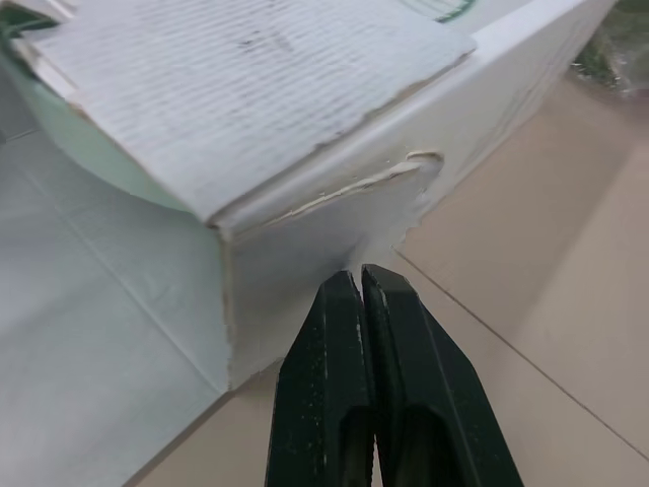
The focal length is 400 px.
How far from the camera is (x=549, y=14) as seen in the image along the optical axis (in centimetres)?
12.2

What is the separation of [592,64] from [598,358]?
222mm

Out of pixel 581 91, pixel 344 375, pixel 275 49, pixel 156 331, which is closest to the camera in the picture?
pixel 344 375

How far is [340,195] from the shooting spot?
2.97 inches

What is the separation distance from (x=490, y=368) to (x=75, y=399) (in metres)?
0.139

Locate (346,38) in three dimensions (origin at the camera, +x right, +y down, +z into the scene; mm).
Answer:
(5, -47, 90)

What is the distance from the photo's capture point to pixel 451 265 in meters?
0.173

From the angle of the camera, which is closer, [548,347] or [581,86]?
[548,347]

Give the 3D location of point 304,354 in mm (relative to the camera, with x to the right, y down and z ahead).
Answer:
(-3, 18, 68)

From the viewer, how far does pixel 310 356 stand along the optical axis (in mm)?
67

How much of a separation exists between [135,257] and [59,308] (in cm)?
2.9

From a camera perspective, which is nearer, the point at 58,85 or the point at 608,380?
the point at 58,85

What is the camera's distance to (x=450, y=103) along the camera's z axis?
9.2 cm

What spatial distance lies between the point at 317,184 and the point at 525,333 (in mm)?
130

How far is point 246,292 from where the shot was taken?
0.077 meters

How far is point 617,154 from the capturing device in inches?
9.76

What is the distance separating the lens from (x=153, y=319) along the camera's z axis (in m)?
0.137

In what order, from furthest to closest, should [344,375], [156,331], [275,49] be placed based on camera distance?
[156,331] > [275,49] > [344,375]

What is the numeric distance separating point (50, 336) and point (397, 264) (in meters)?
0.127

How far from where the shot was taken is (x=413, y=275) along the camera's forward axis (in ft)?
0.542

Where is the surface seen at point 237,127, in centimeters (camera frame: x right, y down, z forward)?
(-1.5, -2.1, 7.0)
